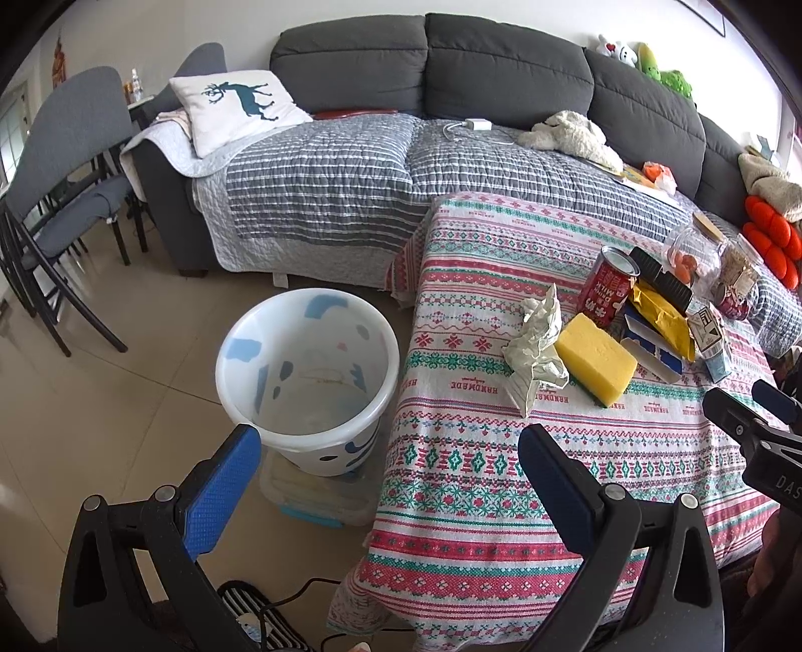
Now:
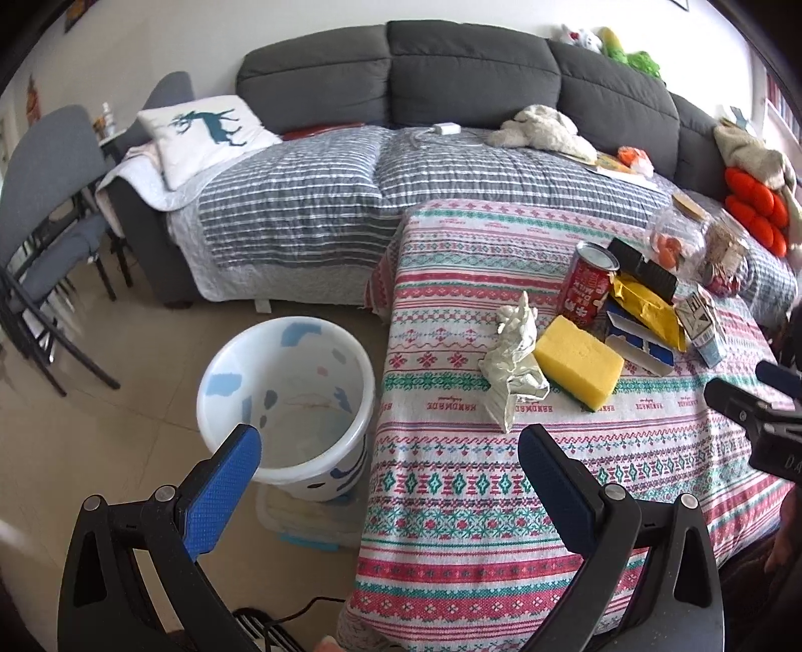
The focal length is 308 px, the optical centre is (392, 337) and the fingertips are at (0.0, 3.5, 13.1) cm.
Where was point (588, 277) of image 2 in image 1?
[610, 279]
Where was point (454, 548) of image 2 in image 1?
[470, 525]
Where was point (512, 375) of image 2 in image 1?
[536, 362]
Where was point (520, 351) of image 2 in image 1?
[546, 340]
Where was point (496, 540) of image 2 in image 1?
[510, 520]
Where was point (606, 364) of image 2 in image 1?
[621, 363]
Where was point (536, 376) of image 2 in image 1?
[558, 366]
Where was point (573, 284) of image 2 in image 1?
[595, 285]
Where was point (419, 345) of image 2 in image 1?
[445, 326]
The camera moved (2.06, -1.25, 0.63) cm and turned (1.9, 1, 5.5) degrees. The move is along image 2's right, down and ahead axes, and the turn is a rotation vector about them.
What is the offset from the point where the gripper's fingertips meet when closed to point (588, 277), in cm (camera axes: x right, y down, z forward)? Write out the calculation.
Match in image 1: (610, 279)
Lens distortion: too large to triangulate
Estimated depth ~ 25.0 cm
Right of the camera ~ 18.9 cm
Down from the camera ~ -5.9 cm
Offset = (right, down, depth) - fingertips = (18.9, -5.9, 25.0) - (0.0, 3.5, 13.1) = (18.9, -9.4, 11.9) cm
If I closed now, would that point be between the fingertips? no
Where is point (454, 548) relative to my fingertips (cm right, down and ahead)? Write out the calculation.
Match in image 1: (470, 525)
Lens distortion: too large to triangulate
Estimated depth ~ 16.8 cm
Right of the camera ~ 4.2 cm
Down from the camera ~ 14.1 cm
Offset = (right, down, depth) - fingertips = (4.2, 14.1, 16.8) - (0.0, 3.5, 13.1) = (4.2, 10.6, 3.7) cm
If I closed now, would that point be between the fingertips? no
